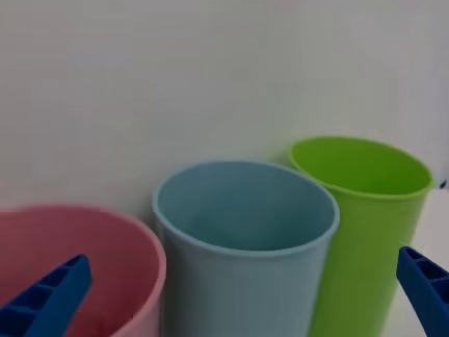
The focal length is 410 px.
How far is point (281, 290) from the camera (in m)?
0.323
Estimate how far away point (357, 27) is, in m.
0.538
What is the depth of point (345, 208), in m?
0.406
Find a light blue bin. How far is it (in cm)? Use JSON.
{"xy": [244, 264], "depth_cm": 30.1}
